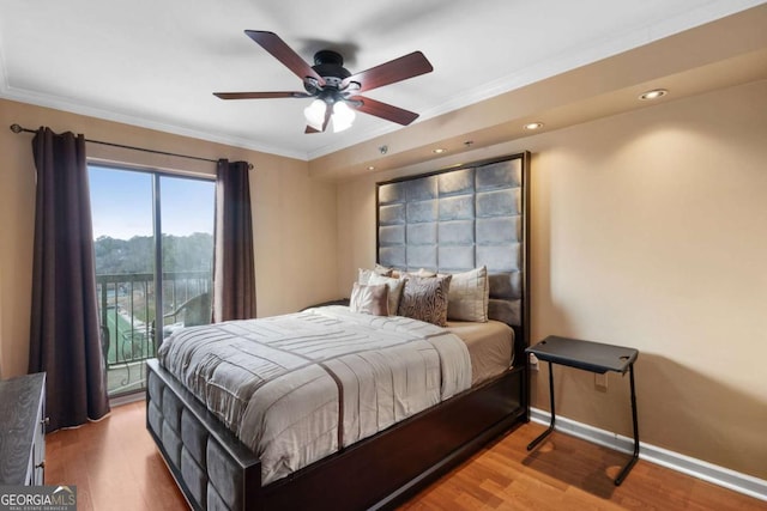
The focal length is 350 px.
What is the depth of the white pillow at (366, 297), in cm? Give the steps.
Edges: (349, 299), (388, 299)
Real span ≈ 32.6 cm
Span in the image = 388 - 349 = 39 px
Distance = focal length · real span / span in the image = 350 · 32.6 / 39 = 292.6 cm
